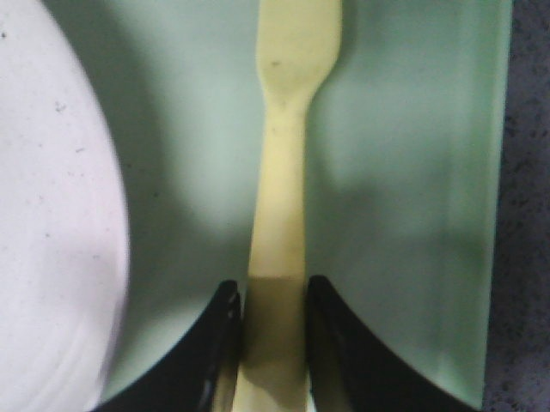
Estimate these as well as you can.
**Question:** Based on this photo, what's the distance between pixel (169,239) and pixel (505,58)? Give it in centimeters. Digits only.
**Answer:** 11.4

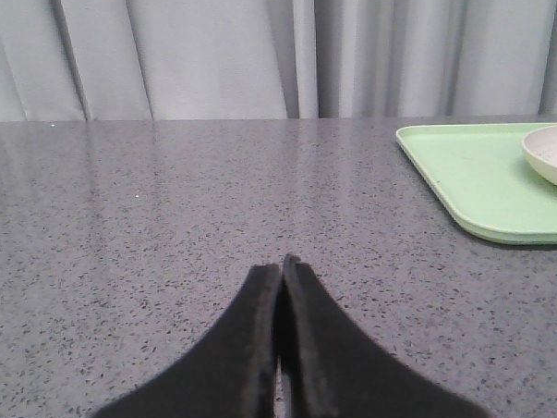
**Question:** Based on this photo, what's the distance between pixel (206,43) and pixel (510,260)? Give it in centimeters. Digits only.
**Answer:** 46.4

